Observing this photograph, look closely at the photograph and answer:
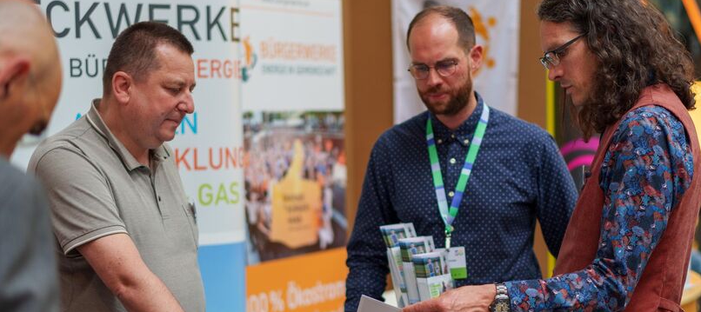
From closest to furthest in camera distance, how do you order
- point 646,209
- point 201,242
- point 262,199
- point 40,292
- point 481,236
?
point 40,292 → point 646,209 → point 481,236 → point 201,242 → point 262,199

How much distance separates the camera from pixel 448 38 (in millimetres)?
2611

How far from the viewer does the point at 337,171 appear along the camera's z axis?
4812 millimetres

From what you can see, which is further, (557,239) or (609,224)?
(557,239)

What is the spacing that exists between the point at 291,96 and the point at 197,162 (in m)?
1.43

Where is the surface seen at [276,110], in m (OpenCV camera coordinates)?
(-0.39, -0.23, 4.42)

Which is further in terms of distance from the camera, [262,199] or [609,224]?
[262,199]

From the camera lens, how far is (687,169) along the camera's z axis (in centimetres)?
181

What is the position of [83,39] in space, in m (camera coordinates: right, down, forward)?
(-0.85, -0.37, 2.73)

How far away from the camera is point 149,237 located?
2.17 metres

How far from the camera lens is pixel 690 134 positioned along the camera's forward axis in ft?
6.09

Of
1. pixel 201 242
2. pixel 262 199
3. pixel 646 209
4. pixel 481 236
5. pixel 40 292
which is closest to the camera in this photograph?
pixel 40 292

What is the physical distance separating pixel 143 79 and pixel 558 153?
131 cm

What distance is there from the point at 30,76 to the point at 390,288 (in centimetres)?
385

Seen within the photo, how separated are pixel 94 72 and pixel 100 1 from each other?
0.23m

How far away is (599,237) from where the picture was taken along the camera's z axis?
190 centimetres

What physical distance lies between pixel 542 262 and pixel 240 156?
1812 millimetres

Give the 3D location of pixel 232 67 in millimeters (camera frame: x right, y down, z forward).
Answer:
(-433, -326, 3139)

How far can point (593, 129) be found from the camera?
2034 millimetres

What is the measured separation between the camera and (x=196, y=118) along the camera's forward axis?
3.09 metres

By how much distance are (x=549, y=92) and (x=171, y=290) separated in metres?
2.64

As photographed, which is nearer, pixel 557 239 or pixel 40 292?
pixel 40 292

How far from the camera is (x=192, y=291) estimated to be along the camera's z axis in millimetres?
2300
